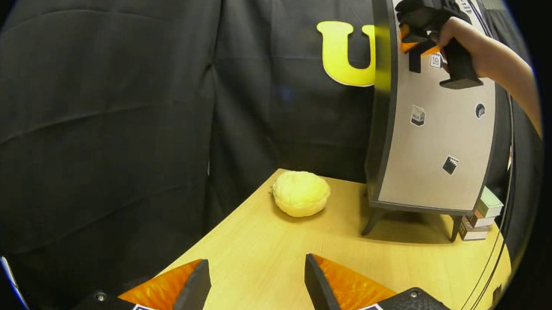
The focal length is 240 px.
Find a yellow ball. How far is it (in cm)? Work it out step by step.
Position in the image: (300, 189)
Edge pixels: (272, 194), (330, 194)
Apparent size = 330 - 272 = 58 px
True size ≈ 18.3 cm
Depth = focal length · true size / apparent size = 240 · 18.3 / 58 = 75.7 cm
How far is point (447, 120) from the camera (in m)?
0.420
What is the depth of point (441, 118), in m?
0.425
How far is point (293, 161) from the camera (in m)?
1.132
